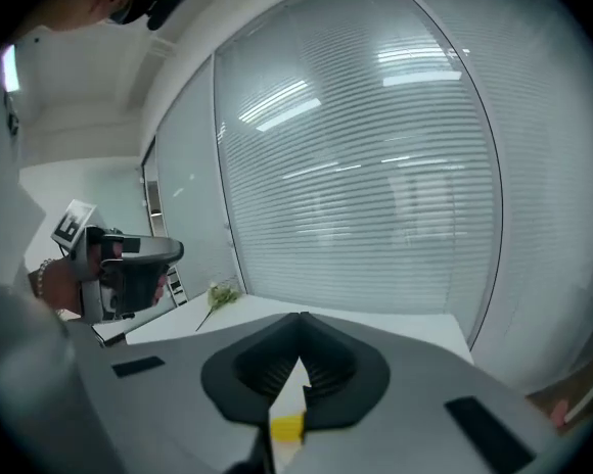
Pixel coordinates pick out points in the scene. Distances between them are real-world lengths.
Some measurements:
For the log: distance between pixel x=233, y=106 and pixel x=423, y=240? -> 38.8 inches
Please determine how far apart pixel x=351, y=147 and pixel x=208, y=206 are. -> 30.4 inches
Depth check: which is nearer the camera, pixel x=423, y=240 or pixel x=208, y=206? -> pixel x=423, y=240
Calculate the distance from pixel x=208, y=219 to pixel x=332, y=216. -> 27.6 inches
